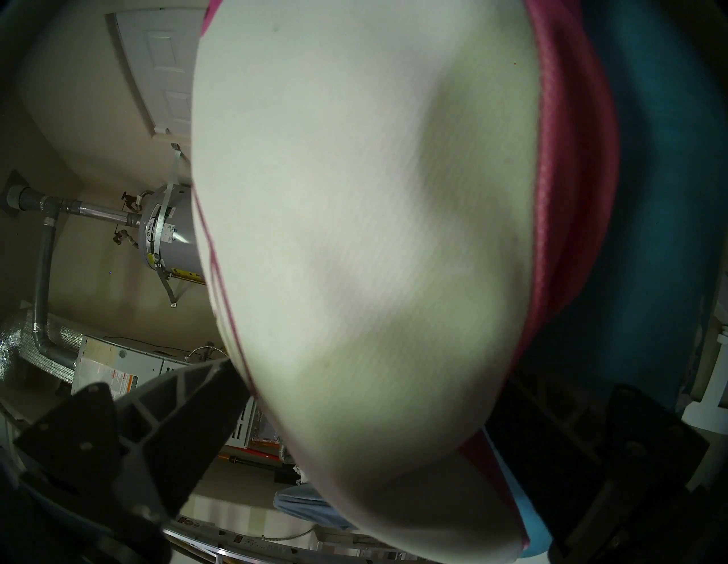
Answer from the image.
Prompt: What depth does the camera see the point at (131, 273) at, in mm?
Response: That's 1956mm.

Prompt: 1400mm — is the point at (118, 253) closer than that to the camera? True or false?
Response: false

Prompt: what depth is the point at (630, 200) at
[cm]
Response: It's about 7.8cm away.

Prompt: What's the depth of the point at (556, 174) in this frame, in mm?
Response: About 44mm from the camera.

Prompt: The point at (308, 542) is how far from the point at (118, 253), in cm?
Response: My estimate is 240.4cm.

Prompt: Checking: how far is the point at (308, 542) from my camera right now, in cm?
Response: It's 113.8cm away.

